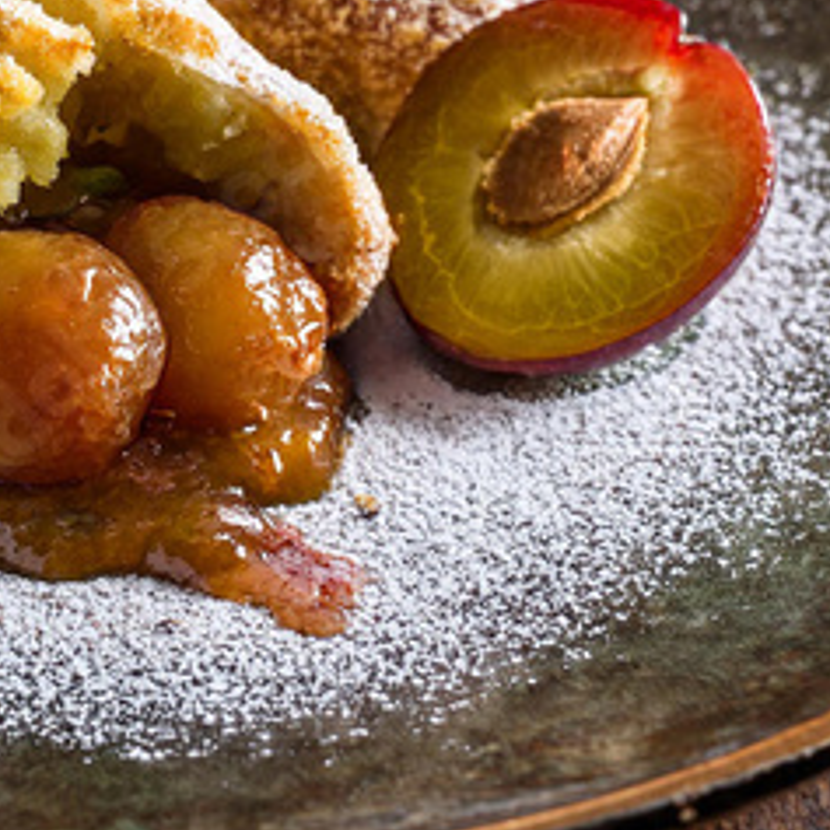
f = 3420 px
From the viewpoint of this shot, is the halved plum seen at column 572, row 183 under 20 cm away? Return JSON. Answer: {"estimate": false}
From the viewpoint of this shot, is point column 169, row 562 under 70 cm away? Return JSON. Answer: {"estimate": true}
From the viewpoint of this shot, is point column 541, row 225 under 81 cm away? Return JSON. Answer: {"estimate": true}
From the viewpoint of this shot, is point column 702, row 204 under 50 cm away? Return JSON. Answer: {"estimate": true}
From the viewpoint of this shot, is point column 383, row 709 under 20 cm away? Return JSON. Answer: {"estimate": false}
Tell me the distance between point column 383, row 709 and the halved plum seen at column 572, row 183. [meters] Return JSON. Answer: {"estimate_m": 0.069}
